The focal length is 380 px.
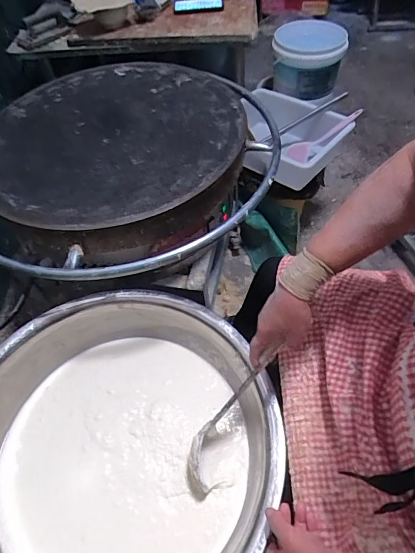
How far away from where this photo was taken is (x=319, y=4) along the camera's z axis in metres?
1.98

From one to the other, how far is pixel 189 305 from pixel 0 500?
0.47 metres

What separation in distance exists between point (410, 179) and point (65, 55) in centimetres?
119.2

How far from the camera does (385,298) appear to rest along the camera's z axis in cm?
54.6

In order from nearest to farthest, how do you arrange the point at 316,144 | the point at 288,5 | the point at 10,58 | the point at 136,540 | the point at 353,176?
the point at 136,540
the point at 316,144
the point at 10,58
the point at 353,176
the point at 288,5

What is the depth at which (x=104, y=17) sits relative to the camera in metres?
1.12

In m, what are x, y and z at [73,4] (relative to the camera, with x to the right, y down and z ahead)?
(-0.450, -0.918, 1.280)

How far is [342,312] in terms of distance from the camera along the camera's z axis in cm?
57.8

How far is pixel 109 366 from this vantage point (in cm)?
80.1

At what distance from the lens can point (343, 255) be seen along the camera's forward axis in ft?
1.51

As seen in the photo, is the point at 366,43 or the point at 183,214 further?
the point at 366,43

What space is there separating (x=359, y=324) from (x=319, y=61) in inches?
34.91

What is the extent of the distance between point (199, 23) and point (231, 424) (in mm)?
1092

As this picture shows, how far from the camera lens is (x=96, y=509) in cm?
63.7

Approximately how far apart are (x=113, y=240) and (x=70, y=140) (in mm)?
293

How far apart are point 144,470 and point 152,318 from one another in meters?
0.28

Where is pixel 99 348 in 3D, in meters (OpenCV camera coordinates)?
(-0.236, 0.157, 0.829)

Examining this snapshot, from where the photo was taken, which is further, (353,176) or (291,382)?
(353,176)

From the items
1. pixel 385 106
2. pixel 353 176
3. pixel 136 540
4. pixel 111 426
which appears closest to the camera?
pixel 136 540

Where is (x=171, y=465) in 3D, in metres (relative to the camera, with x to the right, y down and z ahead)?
(-0.064, 0.336, 0.676)

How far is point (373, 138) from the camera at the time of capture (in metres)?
1.67

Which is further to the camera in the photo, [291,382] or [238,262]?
[238,262]

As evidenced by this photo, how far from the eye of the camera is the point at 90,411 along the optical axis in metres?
0.74
